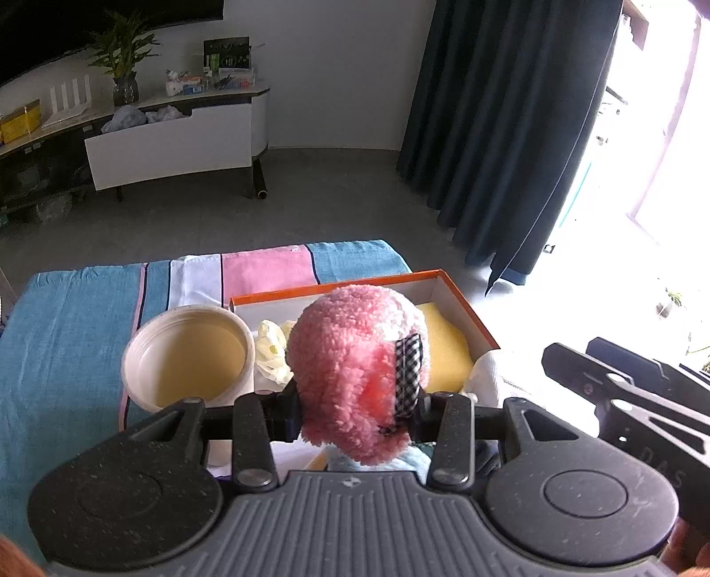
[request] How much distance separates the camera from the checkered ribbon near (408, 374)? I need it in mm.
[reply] 103 millimetres
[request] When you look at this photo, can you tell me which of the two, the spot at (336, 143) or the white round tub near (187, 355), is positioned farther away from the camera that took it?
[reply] the spot at (336, 143)
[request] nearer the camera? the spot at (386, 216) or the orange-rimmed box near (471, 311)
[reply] the orange-rimmed box near (471, 311)
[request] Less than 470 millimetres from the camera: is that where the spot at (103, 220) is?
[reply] nope
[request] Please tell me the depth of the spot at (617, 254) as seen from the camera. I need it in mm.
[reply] 1504 millimetres
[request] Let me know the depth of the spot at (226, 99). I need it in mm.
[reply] 903 millimetres
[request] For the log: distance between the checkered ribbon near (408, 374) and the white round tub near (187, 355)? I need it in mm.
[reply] 179 millimetres
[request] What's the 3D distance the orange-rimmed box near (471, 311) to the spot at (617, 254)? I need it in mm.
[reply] 1897 millimetres
